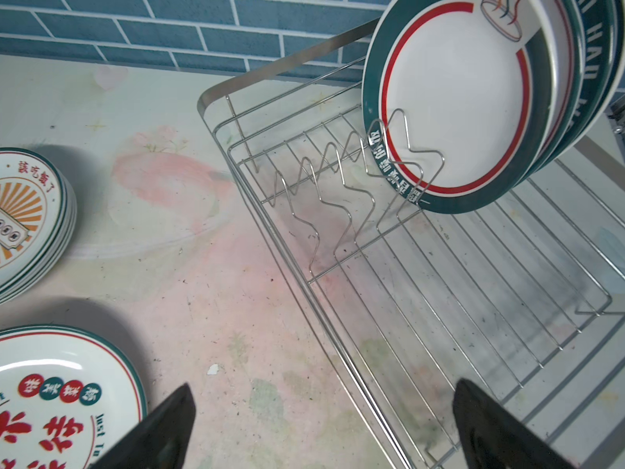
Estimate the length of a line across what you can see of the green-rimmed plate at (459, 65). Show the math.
Real size ≈ 19.0 cm
Opposite edges: (363, 106), (554, 106)
Apparent size = 554 - 363 = 191 px
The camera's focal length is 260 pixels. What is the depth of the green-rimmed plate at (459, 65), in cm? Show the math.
Depth = focal length × real size / apparent size = 260 × 19.0 / 191 = 25.9 cm
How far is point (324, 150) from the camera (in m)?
0.375
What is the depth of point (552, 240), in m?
0.343
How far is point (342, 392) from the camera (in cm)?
27.6
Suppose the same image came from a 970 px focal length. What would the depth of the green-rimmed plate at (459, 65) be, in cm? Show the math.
Depth = focal length × real size / apparent size = 970 × 19.0 / 191 = 96.5 cm
